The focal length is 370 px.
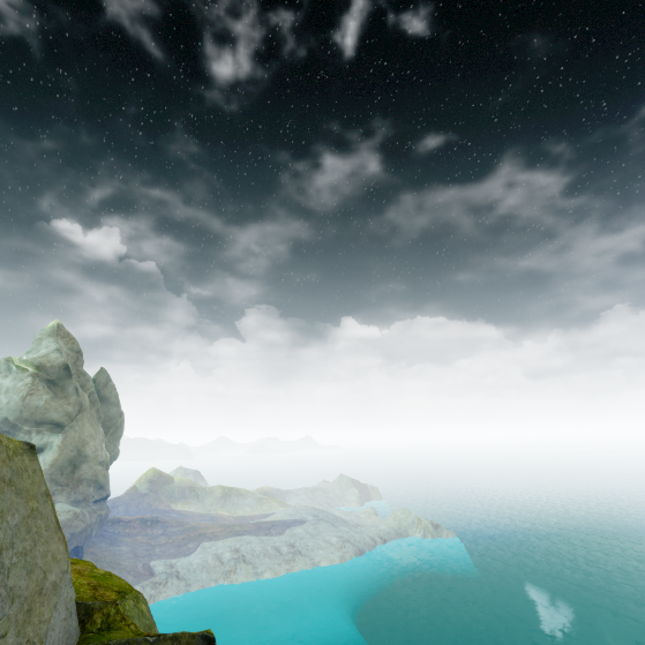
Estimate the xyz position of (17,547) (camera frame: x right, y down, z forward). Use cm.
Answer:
(-580, 431, 702)

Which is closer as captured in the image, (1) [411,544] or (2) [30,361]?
(2) [30,361]

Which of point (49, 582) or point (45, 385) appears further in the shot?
point (45, 385)

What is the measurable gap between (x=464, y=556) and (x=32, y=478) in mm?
64105

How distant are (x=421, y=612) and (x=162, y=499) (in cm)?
4774

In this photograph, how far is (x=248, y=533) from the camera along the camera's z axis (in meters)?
51.5

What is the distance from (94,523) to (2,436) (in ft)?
145

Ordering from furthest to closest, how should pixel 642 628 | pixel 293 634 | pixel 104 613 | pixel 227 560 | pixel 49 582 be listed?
pixel 642 628
pixel 227 560
pixel 293 634
pixel 104 613
pixel 49 582

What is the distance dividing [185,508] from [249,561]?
29178mm

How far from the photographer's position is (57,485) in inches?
1701

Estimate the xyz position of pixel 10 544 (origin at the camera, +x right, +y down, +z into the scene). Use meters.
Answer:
(-5.81, 4.16, 6.87)

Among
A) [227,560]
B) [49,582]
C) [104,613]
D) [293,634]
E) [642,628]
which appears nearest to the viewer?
[49,582]

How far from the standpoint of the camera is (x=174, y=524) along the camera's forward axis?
55.2 m

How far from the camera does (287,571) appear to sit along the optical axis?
44605 millimetres

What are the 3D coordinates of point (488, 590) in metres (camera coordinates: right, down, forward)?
(23.82, 38.45, 51.44)

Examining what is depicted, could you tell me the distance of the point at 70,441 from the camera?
4713 centimetres

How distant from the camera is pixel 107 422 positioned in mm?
60774

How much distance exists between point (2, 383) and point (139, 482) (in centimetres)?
3178

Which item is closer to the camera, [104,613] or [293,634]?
[104,613]

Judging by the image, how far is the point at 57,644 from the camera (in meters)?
7.19

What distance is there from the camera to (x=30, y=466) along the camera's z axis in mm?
8352

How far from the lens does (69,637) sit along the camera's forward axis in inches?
302

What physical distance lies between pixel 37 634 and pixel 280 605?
40.7m
